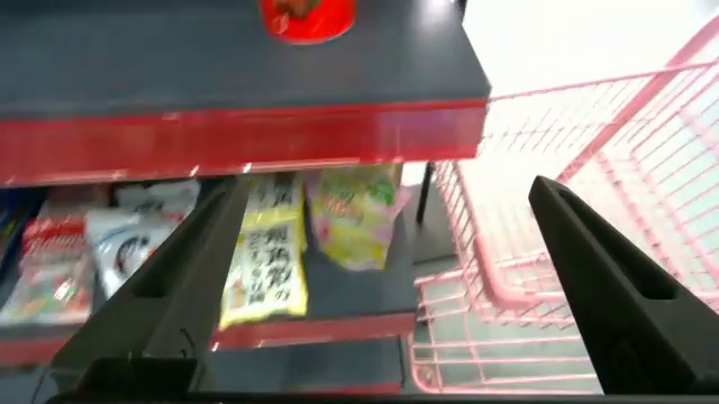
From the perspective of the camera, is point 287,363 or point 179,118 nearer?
point 179,118

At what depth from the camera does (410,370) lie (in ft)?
3.10

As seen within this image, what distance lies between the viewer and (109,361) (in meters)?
0.06

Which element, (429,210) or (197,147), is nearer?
(197,147)

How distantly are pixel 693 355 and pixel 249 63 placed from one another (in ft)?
0.85

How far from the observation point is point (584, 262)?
91mm

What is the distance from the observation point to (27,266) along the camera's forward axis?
0.60 metres

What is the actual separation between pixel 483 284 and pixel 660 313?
1.098 ft

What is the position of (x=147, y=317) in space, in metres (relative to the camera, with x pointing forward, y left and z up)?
(0.070, 0.040, -0.022)

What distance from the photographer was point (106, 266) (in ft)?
1.89

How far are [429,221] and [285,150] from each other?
3.594ft

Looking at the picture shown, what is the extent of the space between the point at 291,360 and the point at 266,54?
0.83 meters

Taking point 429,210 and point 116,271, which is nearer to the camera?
point 116,271

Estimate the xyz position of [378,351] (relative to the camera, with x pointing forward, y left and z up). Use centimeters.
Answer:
(93.0, -5.2, -38.3)

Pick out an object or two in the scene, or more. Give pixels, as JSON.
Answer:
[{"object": "pink wire cart", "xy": [516, 299]}]

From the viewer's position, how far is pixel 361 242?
57.4cm

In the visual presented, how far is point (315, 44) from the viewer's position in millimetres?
263

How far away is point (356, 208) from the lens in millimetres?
525
